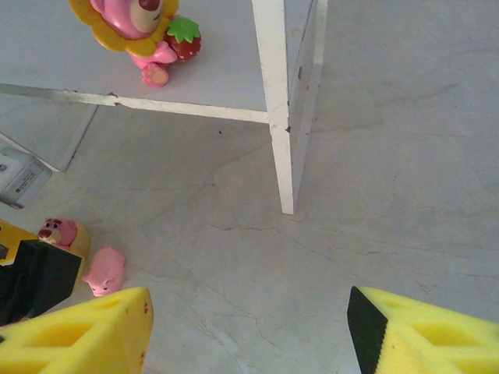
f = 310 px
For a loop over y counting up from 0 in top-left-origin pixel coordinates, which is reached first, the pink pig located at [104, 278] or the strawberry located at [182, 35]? the strawberry
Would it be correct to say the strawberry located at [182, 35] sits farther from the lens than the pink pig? no
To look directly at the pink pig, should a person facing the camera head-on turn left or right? right
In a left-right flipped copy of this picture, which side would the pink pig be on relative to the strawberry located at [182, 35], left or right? right
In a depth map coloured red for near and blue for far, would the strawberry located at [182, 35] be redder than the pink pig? yes
